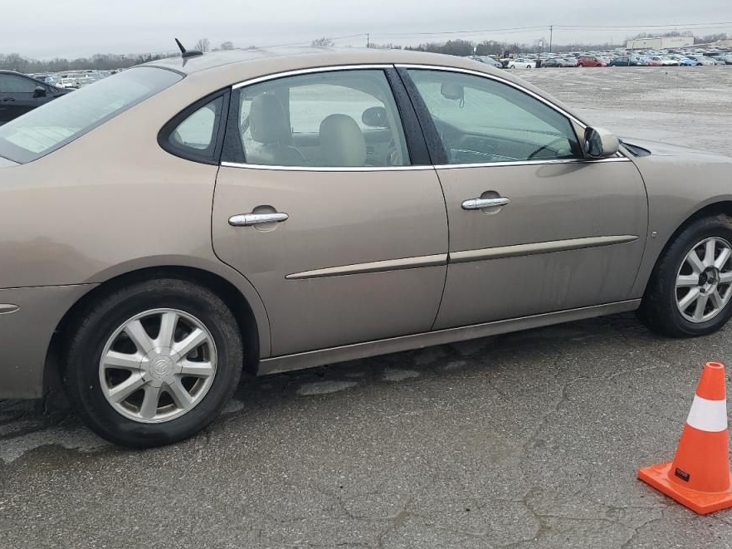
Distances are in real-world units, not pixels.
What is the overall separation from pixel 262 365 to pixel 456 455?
93 cm

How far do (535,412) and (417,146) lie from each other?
4.43 feet

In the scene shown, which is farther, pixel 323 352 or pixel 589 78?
pixel 589 78

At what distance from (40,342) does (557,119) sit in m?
2.75

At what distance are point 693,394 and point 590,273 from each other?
0.77 metres

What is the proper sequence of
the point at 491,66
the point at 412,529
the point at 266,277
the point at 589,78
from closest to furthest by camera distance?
the point at 412,529
the point at 266,277
the point at 491,66
the point at 589,78

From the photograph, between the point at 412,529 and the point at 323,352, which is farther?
the point at 323,352

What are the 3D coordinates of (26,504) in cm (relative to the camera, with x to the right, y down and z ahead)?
(-127, 86, 310)

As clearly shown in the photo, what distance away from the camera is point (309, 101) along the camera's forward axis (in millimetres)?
3906

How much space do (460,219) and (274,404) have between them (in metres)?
1.24

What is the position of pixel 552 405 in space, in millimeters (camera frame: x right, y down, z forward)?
(879, 622, 4089)

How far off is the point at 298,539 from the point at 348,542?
18cm

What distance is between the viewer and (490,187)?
13.4ft

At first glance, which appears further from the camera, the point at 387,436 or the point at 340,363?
the point at 340,363

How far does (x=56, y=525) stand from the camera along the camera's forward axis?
2969 millimetres

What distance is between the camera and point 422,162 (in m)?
3.99

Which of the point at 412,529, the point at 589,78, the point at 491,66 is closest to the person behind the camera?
the point at 412,529

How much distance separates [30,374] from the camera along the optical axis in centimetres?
327

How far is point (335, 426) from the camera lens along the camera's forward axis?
3.82 meters

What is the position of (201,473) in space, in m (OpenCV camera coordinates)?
(-0.66, 0.80, 3.36)

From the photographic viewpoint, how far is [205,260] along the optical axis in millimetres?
3428

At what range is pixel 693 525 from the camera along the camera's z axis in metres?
3.10

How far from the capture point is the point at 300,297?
145 inches
